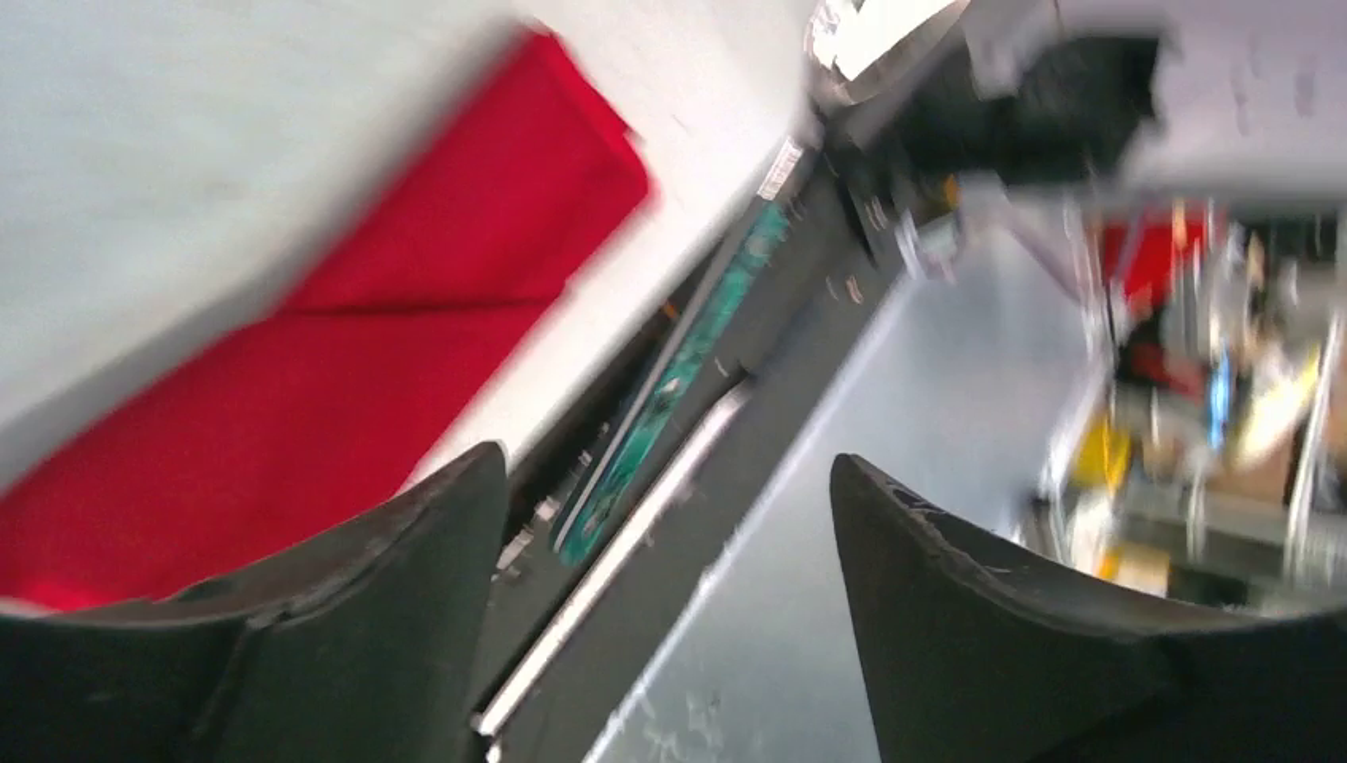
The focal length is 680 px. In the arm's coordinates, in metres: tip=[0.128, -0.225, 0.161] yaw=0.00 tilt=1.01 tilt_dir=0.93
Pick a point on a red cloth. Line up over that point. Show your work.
Red cloth: pixel (278, 437)
Spot straight below the gripper: (417, 399)
Gap right in the image ~ -0.045 m
Gap up in the image ~ -0.007 m
Image right, in the arm's axes = (cos(yaw), sin(yaw)) = (cos(0.00), sin(0.00)) = (1.000, 0.000)
Image up, in the arm's axes = (-sin(yaw), cos(yaw)) = (0.000, 1.000)
Move = gap right * image right + gap up * image up = -0.045 * (1.000, 0.000) + (-0.007) * (0.000, 1.000) = (-0.045, -0.007) m
New position = tip + move = (0.128, -0.225) + (-0.045, -0.007) = (0.083, -0.232) m
Distance to move = sqrt((-0.045)**2 + (-0.007)**2) = 0.046 m
Lined up before the move (within 0.02 m)? 0.046 >= 0.02, so no
